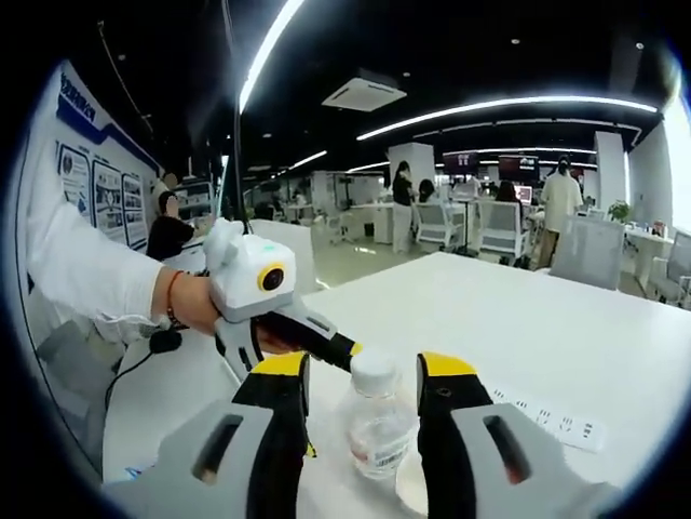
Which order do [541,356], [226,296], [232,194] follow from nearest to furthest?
[226,296] → [541,356] → [232,194]

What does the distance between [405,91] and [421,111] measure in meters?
1.160

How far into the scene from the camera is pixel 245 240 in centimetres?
17.5

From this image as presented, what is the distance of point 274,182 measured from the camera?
4873mm

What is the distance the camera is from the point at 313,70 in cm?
213.1

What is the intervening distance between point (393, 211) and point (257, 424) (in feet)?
12.127

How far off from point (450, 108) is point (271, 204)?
4.227m

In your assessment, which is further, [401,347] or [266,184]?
[266,184]

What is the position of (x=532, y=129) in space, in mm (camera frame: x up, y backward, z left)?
(2710, -3382, -3864)

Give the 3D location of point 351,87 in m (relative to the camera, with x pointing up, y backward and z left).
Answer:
(2.096, -2.363, 0.084)

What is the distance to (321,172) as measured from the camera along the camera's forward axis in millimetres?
5052

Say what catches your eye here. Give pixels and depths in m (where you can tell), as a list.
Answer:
- bottle (378, 434): 0.118 m
- power strip (545, 422)

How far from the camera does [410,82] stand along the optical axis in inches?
101.06

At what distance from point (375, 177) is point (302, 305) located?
528.3 cm

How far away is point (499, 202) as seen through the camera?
6.403ft

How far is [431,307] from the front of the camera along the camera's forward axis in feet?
1.697

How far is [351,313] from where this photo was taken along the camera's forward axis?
0.527 metres

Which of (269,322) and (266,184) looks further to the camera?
(266,184)
